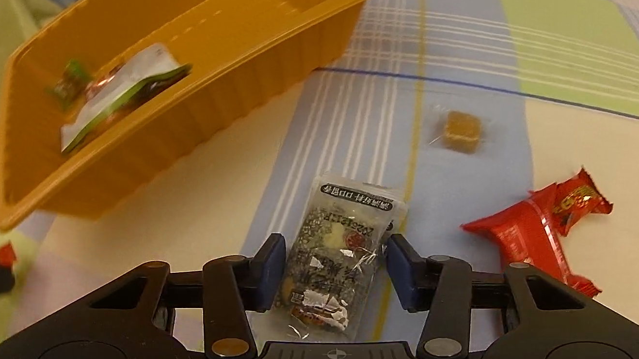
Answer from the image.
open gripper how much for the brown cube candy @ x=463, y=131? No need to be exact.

2cm

